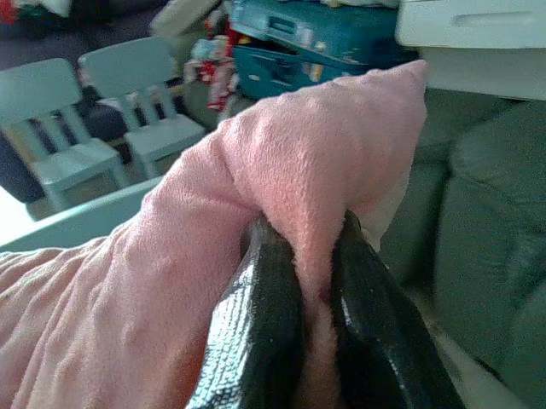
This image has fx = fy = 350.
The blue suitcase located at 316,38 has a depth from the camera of 78.7 cm.
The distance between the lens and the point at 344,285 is 6.1 cm.
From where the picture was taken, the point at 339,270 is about 6.4 cm away.
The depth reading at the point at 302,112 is 9.5 cm.
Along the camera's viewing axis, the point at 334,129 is 8.8 cm out.
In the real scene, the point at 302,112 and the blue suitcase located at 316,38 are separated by 77.7 cm, point to point.
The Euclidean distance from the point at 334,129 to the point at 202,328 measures 5.8 cm.
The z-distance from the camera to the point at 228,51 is 112.8 cm.
